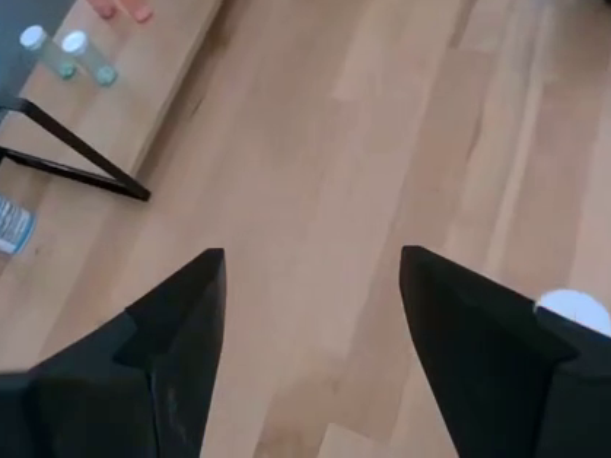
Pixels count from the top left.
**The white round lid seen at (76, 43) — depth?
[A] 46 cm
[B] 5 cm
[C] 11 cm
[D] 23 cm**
[A]

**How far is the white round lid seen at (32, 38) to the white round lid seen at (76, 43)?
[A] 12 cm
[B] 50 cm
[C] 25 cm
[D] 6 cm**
[D]

